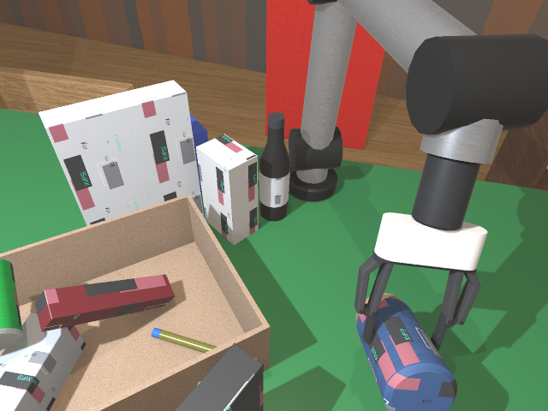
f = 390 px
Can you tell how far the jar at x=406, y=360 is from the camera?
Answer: 40.4 centimeters.
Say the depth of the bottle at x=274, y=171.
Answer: 72.8 centimeters.
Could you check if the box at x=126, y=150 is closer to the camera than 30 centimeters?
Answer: No.
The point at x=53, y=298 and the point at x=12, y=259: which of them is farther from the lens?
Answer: The point at x=12, y=259.
